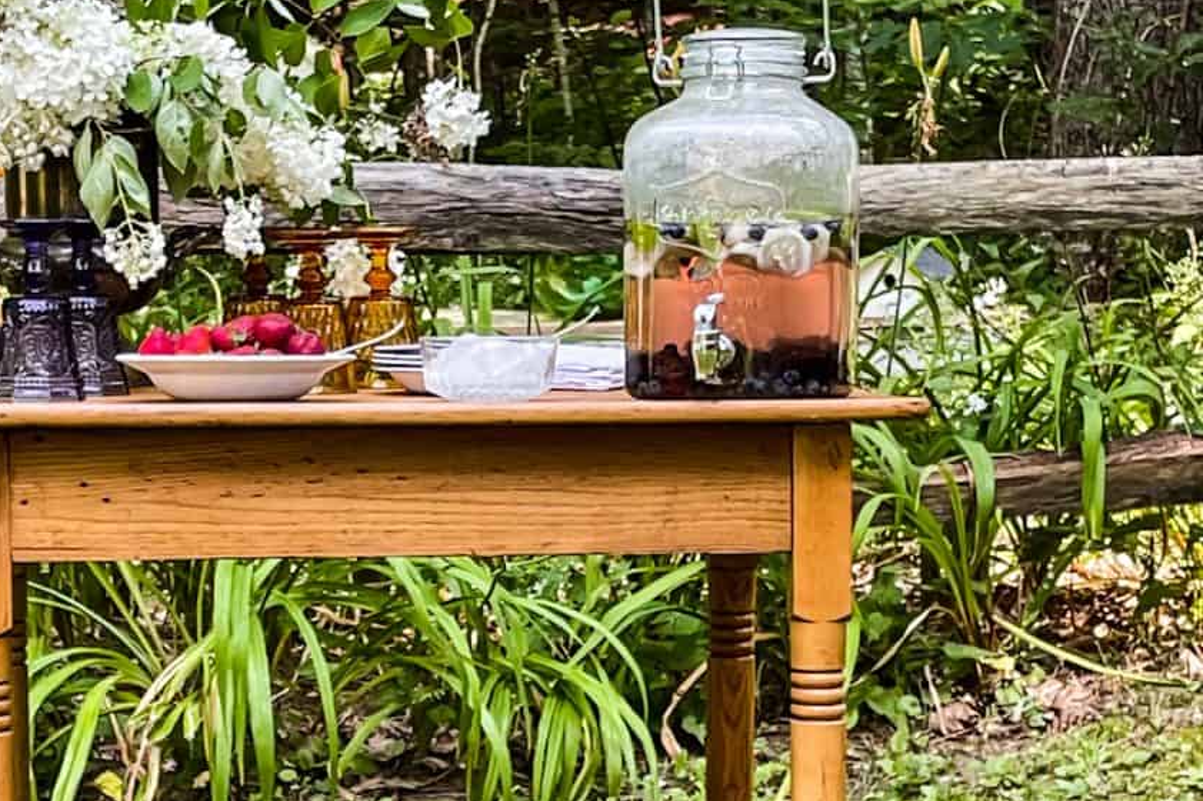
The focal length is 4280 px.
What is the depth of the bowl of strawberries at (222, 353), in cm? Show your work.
Edges: (118, 357), (355, 357)
Actual size ≈ 26.0 cm
Size in pixels = 355 - 118 = 237 px
Depth = focal length × actual size / size in pixels = 4280 × 26.0 / 237 = 469.5 cm
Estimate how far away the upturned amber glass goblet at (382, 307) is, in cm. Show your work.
Edges: (374, 228), (374, 386)
Actual size ≈ 20.0 cm
Size in pixels = 386 - 228 = 158 px
Depth = focal length × actual size / size in pixels = 4280 × 20.0 / 158 = 541.8 cm
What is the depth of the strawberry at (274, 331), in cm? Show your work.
Edges: (253, 330), (296, 330)
Actual size ≈ 4.8 cm
Size in pixels = 296 - 253 = 43 px
Depth = focal length × actual size / size in pixels = 4280 × 4.8 / 43 = 477.8 cm
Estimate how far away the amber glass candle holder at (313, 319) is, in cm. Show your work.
Edges: (307, 231), (333, 388)
Actual size ≈ 19.9 cm
Size in pixels = √((333 - 307)² + (388 - 231)²) = 159 px
Depth = focal length × actual size / size in pixels = 4280 × 19.9 / 159 = 535.7 cm
